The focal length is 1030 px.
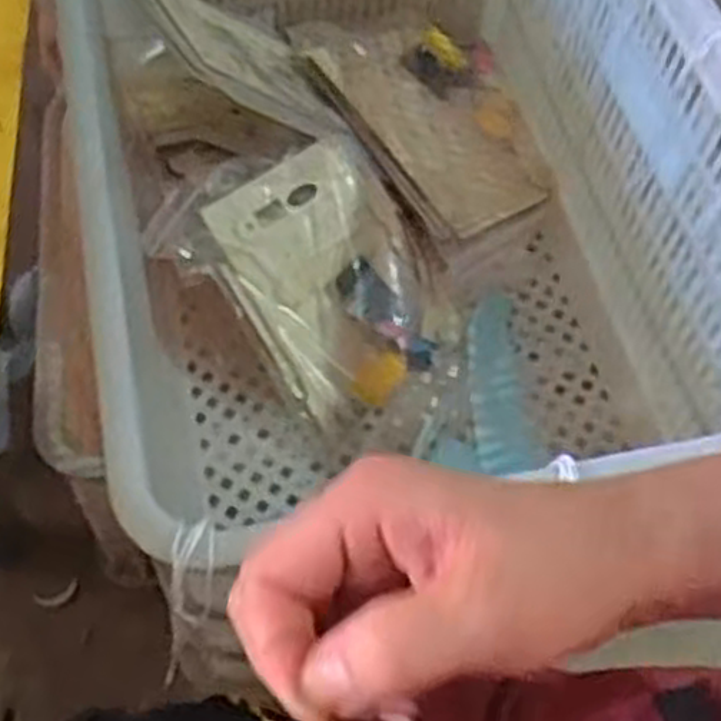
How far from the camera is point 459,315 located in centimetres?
89.2

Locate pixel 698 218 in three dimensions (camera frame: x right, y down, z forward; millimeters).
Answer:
(232, -98, 707)

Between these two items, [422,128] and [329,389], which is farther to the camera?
[422,128]

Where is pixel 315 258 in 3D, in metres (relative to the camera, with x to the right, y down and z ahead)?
(-0.037, -0.084, 0.843)

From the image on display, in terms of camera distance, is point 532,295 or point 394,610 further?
point 532,295

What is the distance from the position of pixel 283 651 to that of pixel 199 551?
0.165 m

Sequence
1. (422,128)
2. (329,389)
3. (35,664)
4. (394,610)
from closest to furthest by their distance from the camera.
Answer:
1. (394,610)
2. (329,389)
3. (422,128)
4. (35,664)

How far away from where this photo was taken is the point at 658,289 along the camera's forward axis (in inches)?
30.93

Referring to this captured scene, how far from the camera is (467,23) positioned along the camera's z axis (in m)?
1.003

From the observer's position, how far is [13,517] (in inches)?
43.91

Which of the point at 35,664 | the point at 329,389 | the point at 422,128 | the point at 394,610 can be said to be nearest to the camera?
the point at 394,610

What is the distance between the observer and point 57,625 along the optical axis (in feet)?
3.558

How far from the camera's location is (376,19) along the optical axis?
0.986 m

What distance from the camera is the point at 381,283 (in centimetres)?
84.1

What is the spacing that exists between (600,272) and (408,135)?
203mm

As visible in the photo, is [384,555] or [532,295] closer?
[384,555]

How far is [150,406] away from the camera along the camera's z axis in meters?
0.835

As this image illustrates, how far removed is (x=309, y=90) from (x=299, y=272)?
0.176 m

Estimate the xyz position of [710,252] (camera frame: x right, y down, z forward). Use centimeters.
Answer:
(23.7, -7.4, 70.1)

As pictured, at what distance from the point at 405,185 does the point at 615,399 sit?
0.817ft

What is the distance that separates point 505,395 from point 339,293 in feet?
0.528

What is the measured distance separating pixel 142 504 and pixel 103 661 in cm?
66.8

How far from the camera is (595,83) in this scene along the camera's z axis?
2.660 ft
